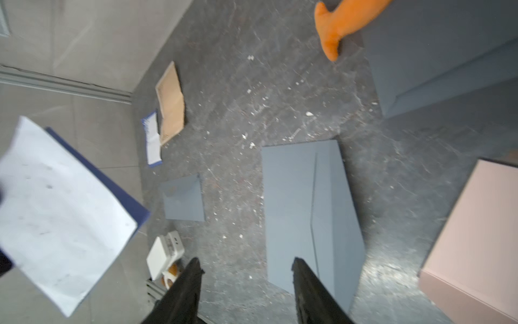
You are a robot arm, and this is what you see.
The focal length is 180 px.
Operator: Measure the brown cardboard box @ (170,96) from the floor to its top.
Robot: It's 16 millimetres tall.
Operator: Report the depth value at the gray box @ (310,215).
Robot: 259 millimetres or so.
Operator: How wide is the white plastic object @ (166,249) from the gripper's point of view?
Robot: 75 millimetres
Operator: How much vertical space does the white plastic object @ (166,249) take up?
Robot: Its top is 53 millimetres up.
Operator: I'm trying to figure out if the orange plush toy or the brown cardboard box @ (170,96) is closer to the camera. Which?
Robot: It's the orange plush toy.
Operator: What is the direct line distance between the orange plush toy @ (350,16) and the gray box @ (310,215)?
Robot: It comes to 227 millimetres.
